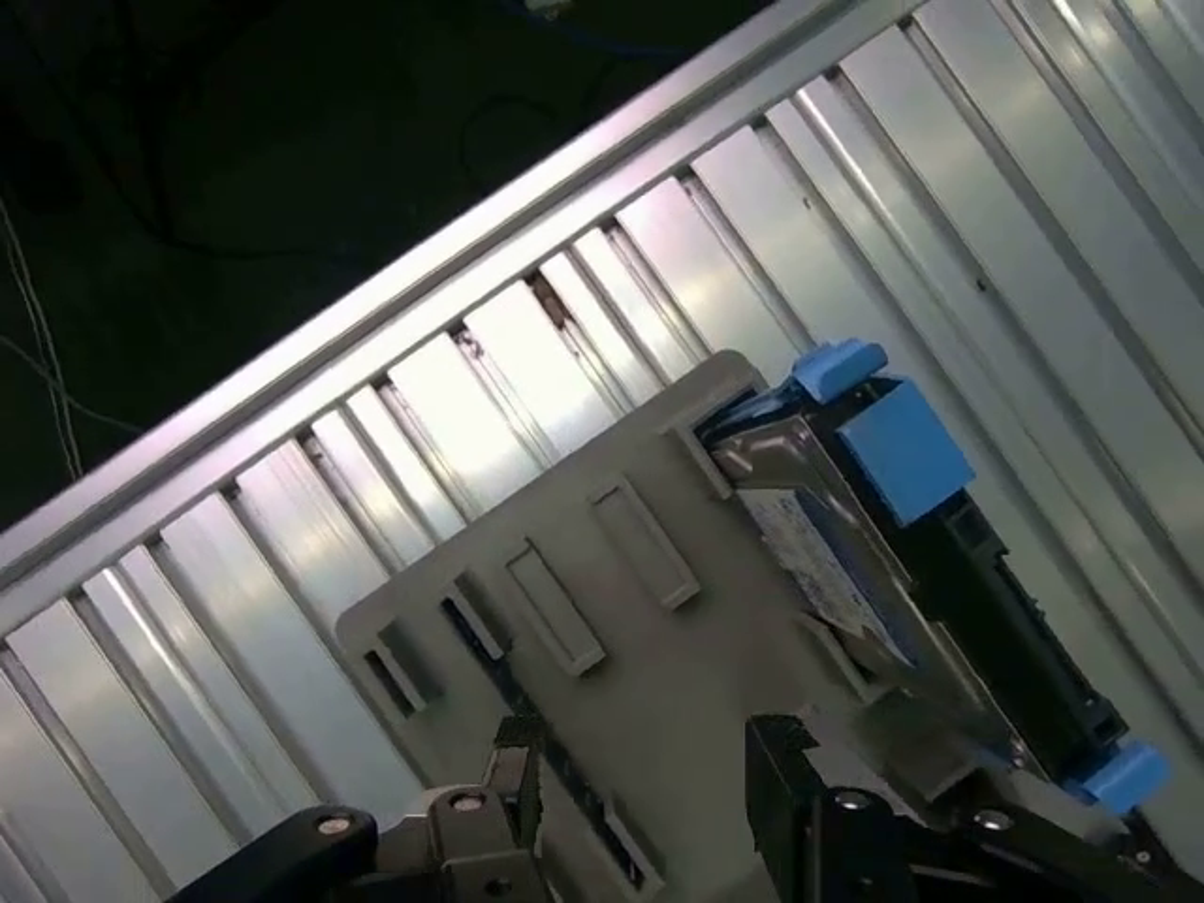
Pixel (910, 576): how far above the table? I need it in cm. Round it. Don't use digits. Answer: fifteen centimetres
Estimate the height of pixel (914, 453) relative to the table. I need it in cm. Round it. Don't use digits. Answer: sixteen centimetres
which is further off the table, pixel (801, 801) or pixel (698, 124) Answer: pixel (801, 801)
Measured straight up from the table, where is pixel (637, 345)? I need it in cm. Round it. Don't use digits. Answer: zero centimetres
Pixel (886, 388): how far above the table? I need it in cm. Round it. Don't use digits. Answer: fifteen centimetres
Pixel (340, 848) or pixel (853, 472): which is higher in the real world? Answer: pixel (340, 848)
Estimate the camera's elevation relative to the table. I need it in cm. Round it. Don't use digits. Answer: thirty-two centimetres
